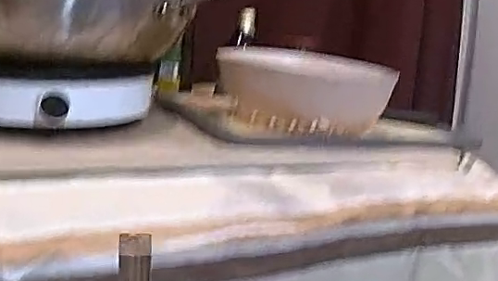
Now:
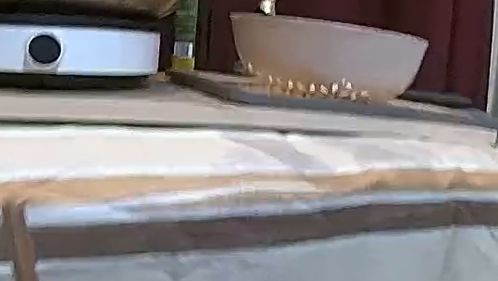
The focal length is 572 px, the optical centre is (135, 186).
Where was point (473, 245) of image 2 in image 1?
[436, 262]
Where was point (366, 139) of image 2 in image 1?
[340, 171]
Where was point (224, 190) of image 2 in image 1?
[219, 234]
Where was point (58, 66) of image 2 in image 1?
[66, 118]
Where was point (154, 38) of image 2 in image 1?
[148, 81]
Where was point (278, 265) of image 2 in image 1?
out of view
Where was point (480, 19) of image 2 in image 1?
[449, 28]
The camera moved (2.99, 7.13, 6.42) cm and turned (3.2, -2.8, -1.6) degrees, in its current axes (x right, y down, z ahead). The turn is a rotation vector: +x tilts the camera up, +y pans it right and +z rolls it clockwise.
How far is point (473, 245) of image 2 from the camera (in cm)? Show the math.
Same point in image 1: (436, 262)
Lens distortion: too large to triangulate
Depth by eye ~ 50.7 cm
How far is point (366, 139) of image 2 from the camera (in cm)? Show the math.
Same point in image 1: (340, 171)
Lens distortion: too large to triangulate
Depth by eye ~ 52.1 cm
